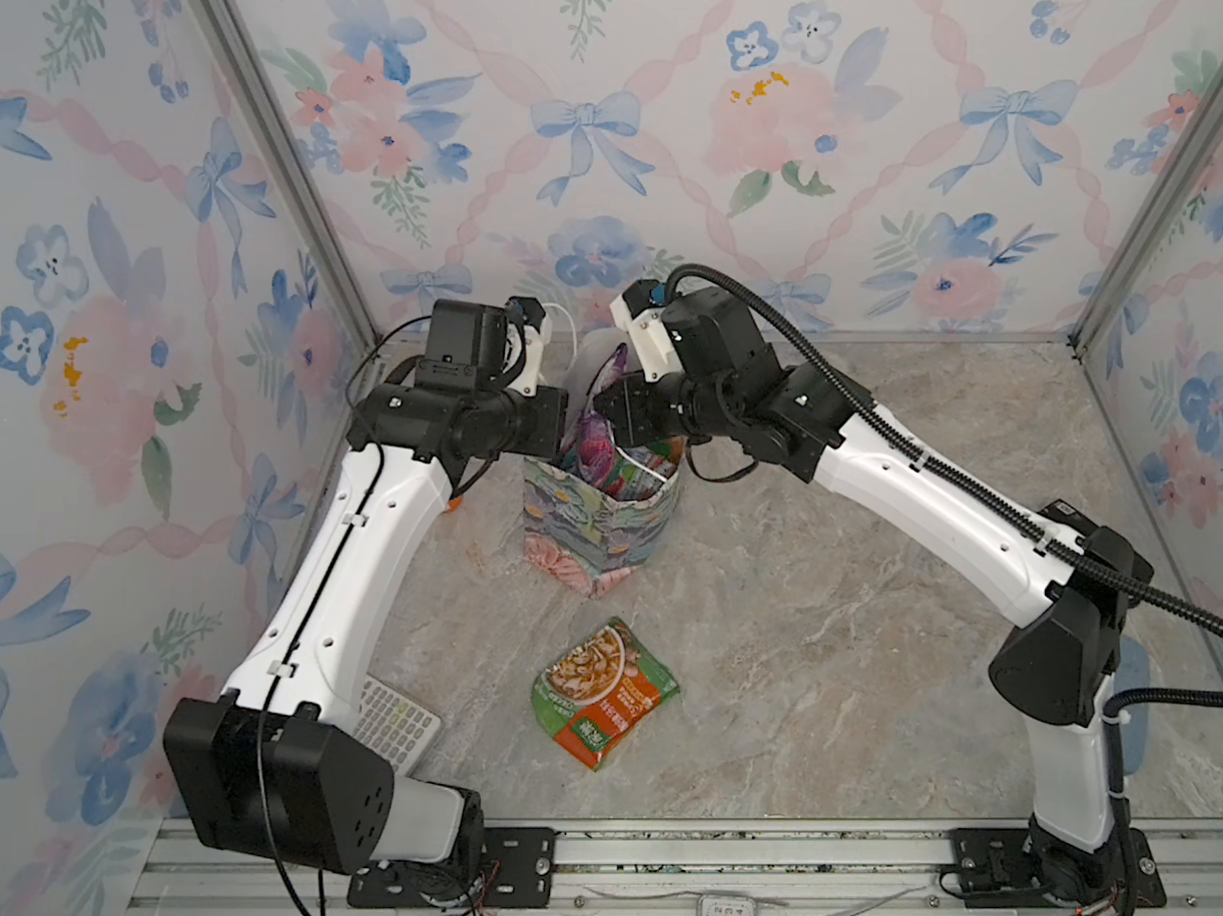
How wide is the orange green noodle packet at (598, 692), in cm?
13.6
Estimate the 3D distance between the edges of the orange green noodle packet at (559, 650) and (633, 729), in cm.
12.7
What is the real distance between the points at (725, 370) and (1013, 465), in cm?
68.0
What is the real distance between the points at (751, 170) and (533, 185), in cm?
30.8
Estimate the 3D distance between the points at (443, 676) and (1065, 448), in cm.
90.8
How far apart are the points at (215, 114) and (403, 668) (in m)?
0.689
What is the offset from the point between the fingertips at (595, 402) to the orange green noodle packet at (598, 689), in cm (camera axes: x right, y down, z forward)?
-0.9, 32.8, 10.3
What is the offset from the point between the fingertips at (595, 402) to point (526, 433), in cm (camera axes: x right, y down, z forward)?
-5.5, 3.0, -7.1
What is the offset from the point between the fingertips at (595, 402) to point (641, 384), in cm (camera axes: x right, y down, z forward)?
5.2, -1.5, -9.0
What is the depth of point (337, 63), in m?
0.918
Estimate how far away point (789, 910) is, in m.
0.735
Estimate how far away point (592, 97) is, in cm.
96.4
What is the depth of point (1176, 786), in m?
0.809
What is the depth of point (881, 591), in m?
0.955
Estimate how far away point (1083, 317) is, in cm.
123.3
